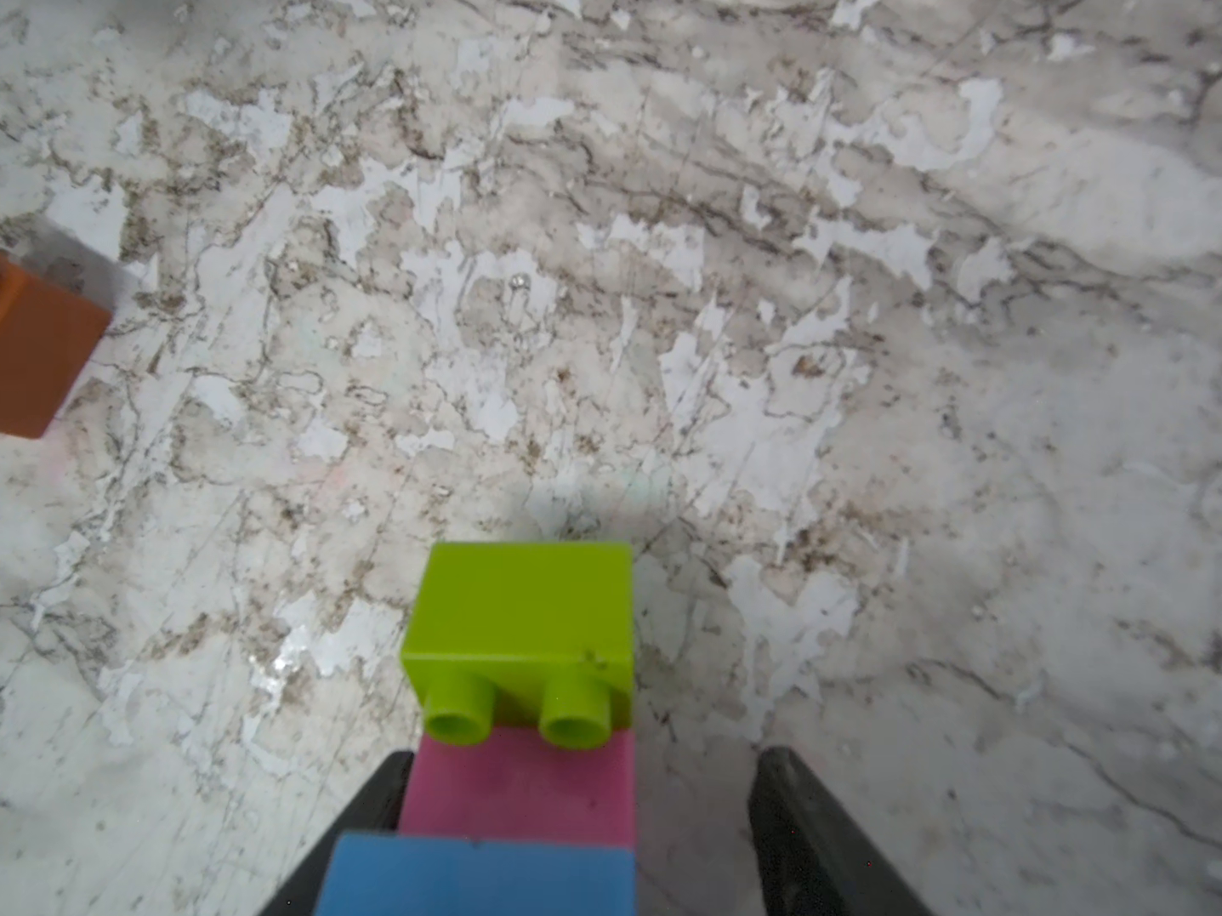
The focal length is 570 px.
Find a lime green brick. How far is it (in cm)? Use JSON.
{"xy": [516, 651], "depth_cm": 7.4}
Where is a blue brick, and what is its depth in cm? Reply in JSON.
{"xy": [431, 907], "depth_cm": 5.6}
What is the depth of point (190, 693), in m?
0.12
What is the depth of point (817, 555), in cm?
10.7
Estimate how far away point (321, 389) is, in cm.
12.3
